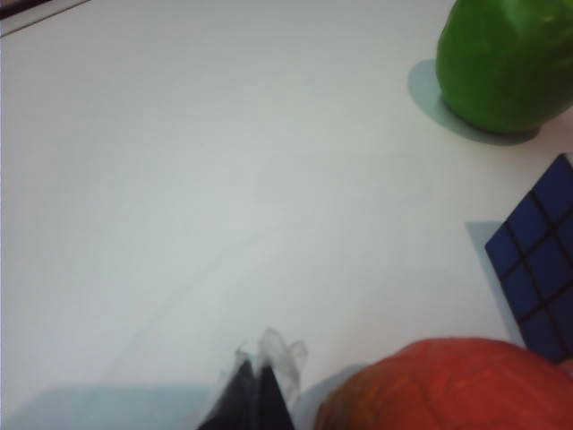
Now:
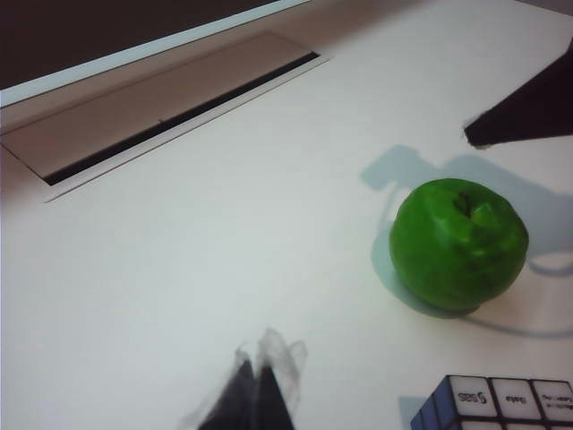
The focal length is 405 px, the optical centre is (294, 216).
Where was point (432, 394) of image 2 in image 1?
[529, 194]
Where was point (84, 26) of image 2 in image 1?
out of view
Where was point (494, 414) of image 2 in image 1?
out of view
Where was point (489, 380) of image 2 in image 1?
out of view
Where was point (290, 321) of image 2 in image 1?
[323, 156]
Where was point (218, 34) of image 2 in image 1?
out of view
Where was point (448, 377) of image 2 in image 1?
[561, 156]
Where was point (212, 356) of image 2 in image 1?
[235, 193]
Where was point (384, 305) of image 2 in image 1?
[432, 136]
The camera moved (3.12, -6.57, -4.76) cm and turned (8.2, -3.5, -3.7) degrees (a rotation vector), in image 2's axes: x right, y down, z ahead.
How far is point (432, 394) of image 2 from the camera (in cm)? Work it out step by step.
Match in image 1: (529, 194)
Lens distortion: small
Without the rotation = (529, 194) rotated by (-8.2, 3.5, 3.7) degrees = (564, 269)
Disparity in x = 564 - 432 = 132 px
Pixels from centre = 564 - 294 = 270 px
Depth = (focal length * move right - pixels from centre * move ahead) / disparity = (405 * 3.12 - 270 * (-4.76)) / 132 = (1263.6 - (-1285.2)) / 132 = 2548.8 / 132 = 19.3 cm
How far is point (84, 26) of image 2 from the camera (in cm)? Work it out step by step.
Match in image 1: out of view, so can't triangulate
Estimated depth: about 40.3 cm
